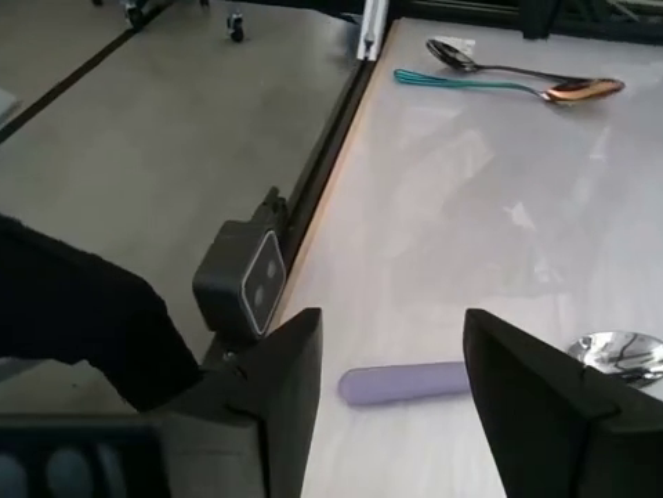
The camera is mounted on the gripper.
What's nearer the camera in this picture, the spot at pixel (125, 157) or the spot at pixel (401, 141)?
the spot at pixel (401, 141)
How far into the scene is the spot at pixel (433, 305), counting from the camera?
26 cm
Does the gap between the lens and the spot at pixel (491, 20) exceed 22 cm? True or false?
true
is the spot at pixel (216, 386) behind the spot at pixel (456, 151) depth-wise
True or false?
false
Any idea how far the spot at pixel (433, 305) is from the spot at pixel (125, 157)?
175 cm
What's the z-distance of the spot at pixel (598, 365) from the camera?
21 cm
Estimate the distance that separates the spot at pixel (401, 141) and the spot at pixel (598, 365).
22 cm
